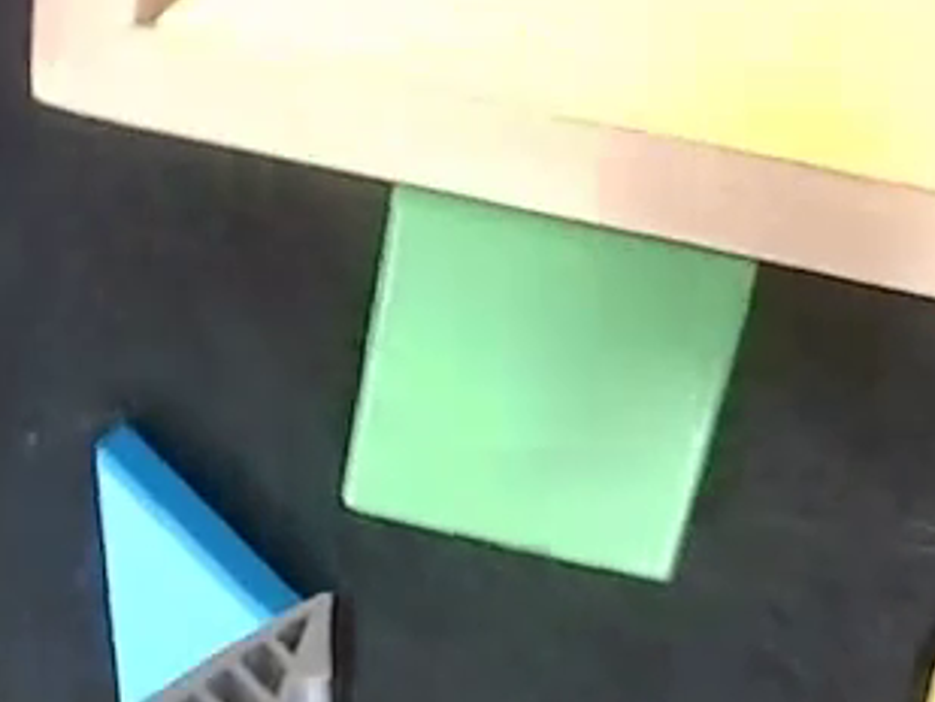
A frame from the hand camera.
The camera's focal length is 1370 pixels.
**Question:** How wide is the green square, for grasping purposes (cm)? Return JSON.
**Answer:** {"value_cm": 3.6}

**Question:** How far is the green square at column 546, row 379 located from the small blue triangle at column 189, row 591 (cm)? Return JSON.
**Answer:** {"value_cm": 4.8}

